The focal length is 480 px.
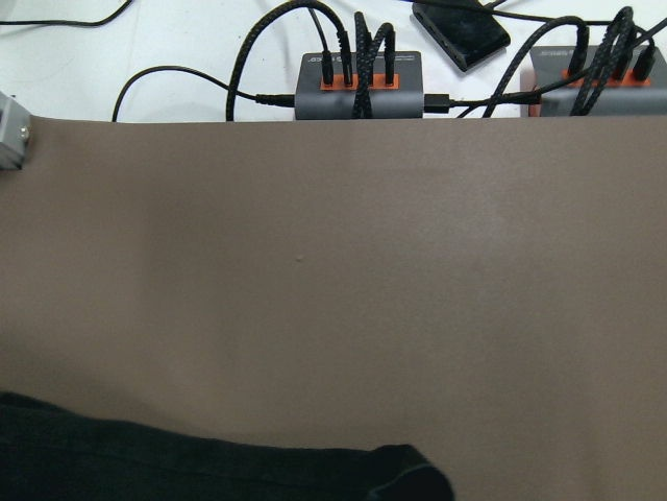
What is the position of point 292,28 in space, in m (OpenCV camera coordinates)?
(-0.036, -0.188, 0.412)

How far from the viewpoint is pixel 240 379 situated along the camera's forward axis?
0.763 feet

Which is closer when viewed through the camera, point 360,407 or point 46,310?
point 360,407

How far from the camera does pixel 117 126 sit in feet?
0.904

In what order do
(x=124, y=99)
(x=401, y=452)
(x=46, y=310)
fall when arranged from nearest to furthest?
1. (x=401, y=452)
2. (x=46, y=310)
3. (x=124, y=99)

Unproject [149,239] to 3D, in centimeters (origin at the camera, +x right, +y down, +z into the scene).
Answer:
(-9.9, -0.5, 25.6)

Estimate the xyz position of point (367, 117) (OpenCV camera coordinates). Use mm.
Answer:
(20, -81, 295)

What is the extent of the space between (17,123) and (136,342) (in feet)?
0.441

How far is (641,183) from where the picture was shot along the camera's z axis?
243 millimetres

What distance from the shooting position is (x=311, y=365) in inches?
9.12

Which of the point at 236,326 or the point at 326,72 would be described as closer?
the point at 236,326

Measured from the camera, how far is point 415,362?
0.228 metres

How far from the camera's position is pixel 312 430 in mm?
223

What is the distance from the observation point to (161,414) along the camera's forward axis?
0.231 meters

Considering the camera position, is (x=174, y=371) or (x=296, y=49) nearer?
(x=174, y=371)

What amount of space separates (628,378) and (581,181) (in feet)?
0.321

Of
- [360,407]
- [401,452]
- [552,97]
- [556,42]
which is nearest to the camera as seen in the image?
[401,452]

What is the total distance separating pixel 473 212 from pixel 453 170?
25 mm

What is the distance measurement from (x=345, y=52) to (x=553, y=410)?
0.260 meters

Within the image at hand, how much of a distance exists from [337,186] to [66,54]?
327mm

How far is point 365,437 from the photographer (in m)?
0.220

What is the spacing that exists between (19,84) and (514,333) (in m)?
0.452

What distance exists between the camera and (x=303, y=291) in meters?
0.242
